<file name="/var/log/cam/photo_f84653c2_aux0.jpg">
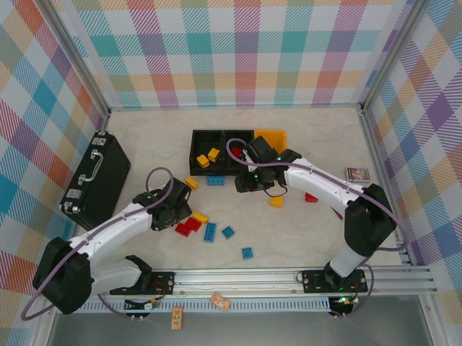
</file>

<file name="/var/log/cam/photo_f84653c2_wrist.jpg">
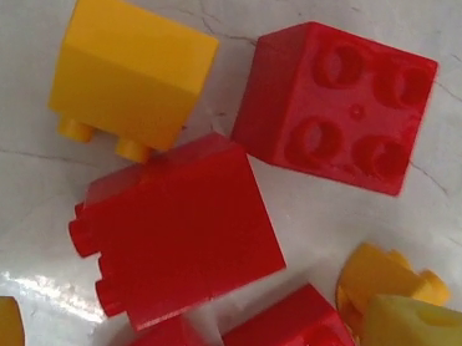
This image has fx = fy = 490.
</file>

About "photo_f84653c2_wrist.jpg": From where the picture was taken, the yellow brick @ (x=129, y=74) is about 0.107 m away.
